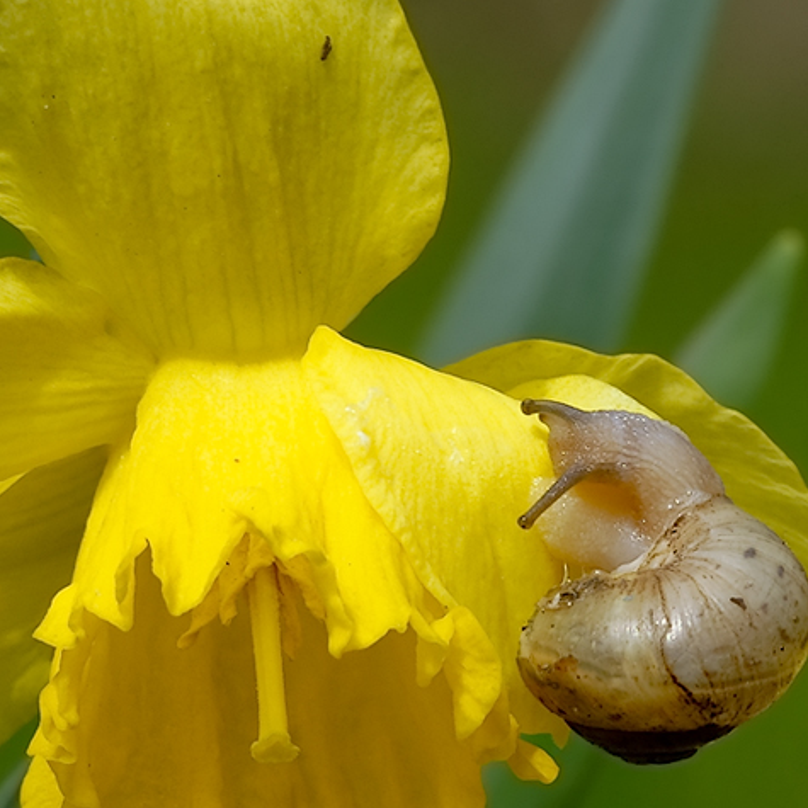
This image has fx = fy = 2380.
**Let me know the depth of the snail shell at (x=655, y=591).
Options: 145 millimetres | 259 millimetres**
145 millimetres

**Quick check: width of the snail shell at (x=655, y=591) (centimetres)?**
1.7 centimetres

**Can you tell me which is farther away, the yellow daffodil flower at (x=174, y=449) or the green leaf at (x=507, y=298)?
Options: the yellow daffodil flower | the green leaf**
the green leaf

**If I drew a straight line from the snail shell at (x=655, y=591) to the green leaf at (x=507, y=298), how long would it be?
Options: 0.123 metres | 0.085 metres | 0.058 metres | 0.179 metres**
0.058 metres

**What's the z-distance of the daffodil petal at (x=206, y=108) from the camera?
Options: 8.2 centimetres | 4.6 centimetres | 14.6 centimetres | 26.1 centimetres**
14.6 centimetres

